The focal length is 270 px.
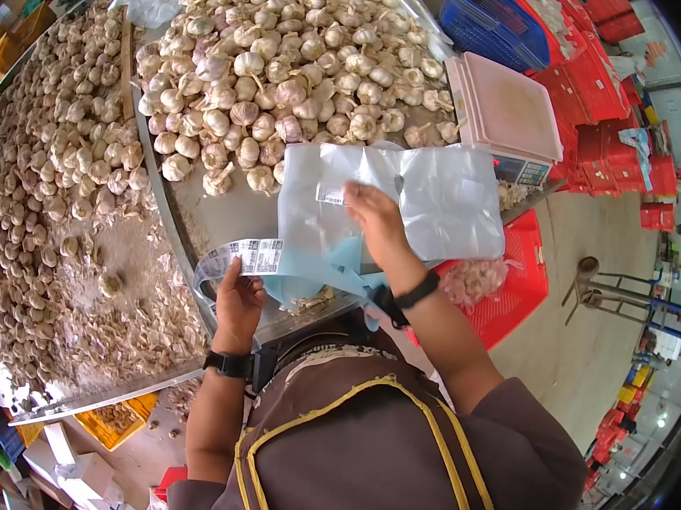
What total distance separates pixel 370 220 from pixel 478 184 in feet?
1.025

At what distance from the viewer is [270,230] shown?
20.69 inches

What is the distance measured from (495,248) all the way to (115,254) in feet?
2.720

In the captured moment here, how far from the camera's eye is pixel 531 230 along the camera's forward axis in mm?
940

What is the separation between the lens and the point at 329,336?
49.1cm

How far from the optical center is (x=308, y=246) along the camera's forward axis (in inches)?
20.49

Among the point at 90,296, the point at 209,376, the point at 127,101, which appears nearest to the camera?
the point at 209,376

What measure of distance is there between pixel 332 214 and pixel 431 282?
24.5 centimetres

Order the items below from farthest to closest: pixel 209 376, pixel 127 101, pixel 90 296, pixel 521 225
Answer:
pixel 521 225
pixel 90 296
pixel 127 101
pixel 209 376

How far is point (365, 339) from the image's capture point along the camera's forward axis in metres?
0.481

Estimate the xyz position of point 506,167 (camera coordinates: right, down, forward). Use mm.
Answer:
(424, -220, 565)

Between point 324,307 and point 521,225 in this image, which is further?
point 521,225

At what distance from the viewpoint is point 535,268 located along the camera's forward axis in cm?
97.8

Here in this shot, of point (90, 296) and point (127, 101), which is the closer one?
point (127, 101)

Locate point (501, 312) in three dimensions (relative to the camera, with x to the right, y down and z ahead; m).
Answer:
(0.756, 0.269, 1.081)

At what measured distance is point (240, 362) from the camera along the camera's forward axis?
1.175ft

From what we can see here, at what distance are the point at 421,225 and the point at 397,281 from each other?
0.211m

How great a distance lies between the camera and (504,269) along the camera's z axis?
110.2cm

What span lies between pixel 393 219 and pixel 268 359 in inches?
10.78

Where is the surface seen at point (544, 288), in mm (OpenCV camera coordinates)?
(959, 156, 993)

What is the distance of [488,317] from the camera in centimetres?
108.0

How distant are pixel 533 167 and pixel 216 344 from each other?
84.2cm

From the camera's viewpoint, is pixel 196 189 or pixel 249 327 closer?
pixel 249 327
